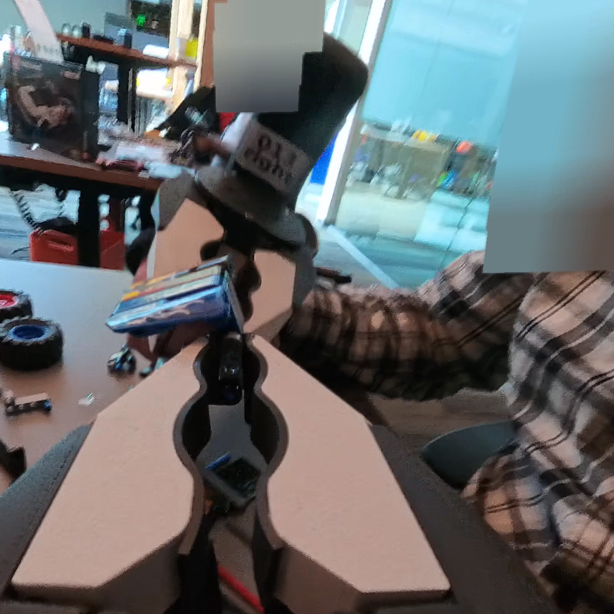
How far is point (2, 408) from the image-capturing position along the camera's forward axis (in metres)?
0.29

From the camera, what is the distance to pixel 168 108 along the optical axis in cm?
524.1

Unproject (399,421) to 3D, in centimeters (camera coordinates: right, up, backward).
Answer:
(35.0, -48.0, -180.0)

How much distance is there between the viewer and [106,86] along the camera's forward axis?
3808mm

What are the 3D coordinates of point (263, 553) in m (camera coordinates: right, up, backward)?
(-0.008, -0.042, -0.068)

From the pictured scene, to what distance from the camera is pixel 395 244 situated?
4600mm

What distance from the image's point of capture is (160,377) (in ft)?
0.34

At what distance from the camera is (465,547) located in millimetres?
68

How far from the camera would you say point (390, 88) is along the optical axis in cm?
427.7

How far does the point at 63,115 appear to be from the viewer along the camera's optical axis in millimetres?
1472

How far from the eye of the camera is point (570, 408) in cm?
32.0

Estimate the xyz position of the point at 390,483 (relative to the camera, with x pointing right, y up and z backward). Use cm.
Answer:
(1.5, -3.3, -8.0)
